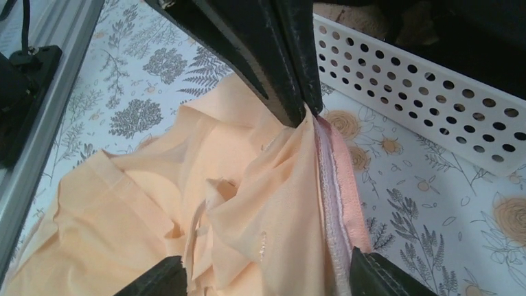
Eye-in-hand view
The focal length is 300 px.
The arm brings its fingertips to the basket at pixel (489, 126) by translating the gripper 16.3 centimetres right, 0.5 centimetres up and 14.6 centimetres forward.
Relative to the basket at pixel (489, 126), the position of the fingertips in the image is lower.
